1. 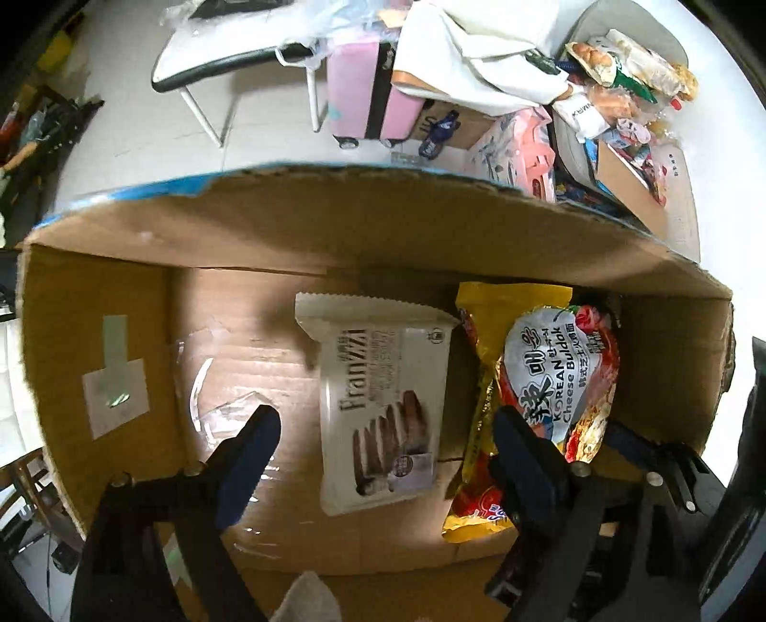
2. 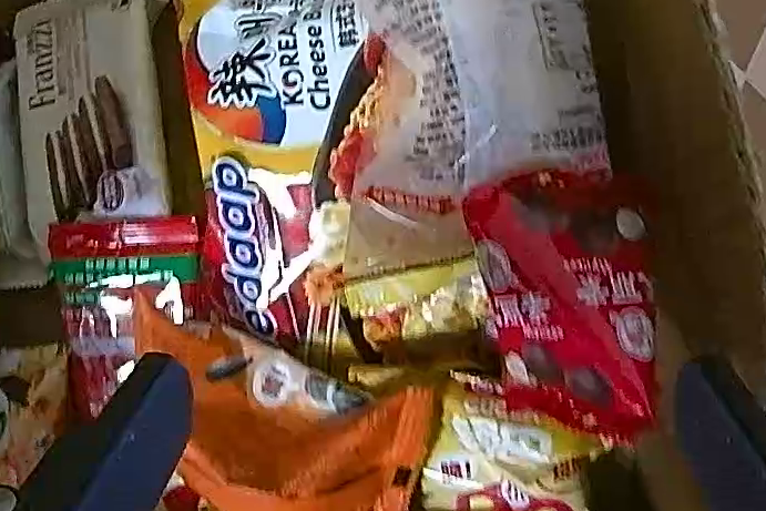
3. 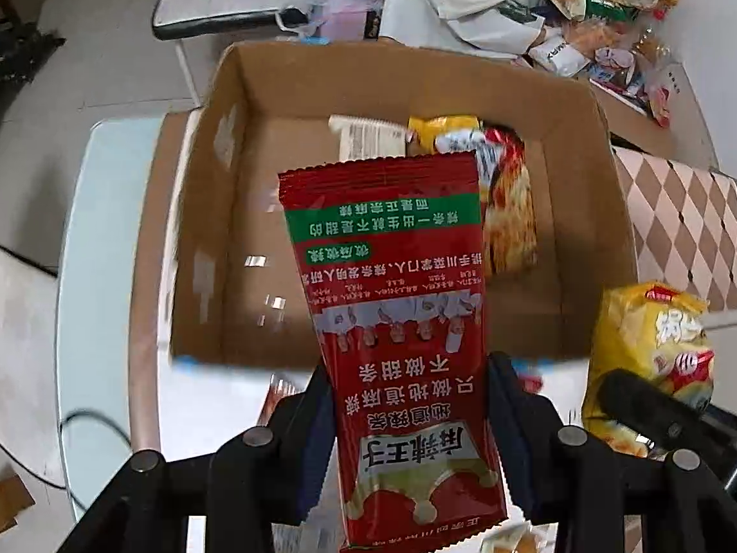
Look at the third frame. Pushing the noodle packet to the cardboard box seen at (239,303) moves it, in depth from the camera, farther
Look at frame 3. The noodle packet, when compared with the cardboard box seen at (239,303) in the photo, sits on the right.
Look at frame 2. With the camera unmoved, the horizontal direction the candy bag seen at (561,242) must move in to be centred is left.
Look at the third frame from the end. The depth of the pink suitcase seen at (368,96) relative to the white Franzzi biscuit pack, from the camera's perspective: farther.
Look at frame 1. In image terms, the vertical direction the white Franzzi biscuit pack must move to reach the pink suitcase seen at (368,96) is up.
